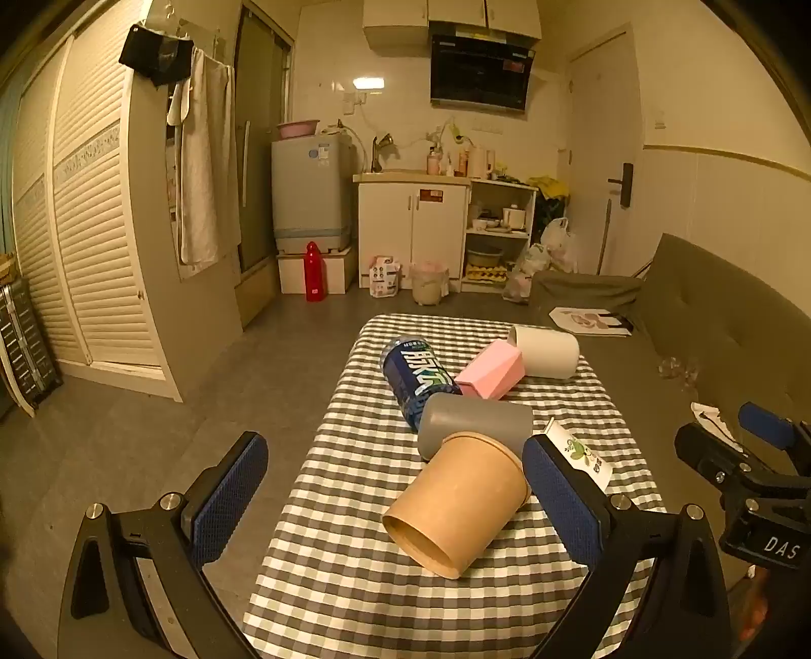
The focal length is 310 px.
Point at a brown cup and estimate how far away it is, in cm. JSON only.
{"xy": [456, 507], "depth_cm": 18.1}
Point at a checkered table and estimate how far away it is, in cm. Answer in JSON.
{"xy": [355, 598], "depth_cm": 17.5}
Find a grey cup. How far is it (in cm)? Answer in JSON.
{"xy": [477, 421], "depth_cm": 26.5}
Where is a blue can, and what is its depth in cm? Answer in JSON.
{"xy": [413, 378], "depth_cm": 32.0}
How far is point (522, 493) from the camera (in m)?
0.207
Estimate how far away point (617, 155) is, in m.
1.191
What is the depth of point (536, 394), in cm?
39.3
